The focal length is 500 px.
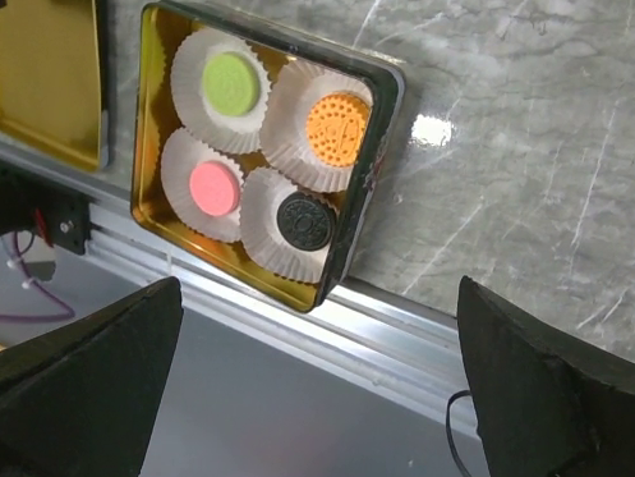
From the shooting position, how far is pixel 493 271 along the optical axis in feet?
1.098

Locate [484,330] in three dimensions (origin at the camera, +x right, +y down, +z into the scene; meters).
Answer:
(0.040, 0.022, 0.118)

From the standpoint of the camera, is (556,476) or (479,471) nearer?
(556,476)

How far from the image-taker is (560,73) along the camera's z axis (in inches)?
10.69

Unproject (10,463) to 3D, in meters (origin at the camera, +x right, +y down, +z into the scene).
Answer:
(-0.044, 0.033, 0.074)

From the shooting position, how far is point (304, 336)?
437 mm

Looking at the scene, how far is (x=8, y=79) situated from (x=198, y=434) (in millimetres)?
415

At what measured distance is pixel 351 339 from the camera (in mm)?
414

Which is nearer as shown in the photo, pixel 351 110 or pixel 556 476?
pixel 556 476

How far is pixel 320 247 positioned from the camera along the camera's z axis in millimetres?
374

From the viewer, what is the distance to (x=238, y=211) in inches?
16.13

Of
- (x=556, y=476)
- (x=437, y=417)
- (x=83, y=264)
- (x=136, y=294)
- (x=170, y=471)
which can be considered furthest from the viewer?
(x=170, y=471)

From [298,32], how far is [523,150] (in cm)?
16.5

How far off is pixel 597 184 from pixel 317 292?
186mm

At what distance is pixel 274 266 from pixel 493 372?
29.1 centimetres

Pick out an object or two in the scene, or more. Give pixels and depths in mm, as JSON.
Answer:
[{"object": "black cookie", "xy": [306, 221], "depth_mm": 369}]

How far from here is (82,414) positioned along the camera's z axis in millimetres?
94

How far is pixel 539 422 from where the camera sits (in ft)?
0.283
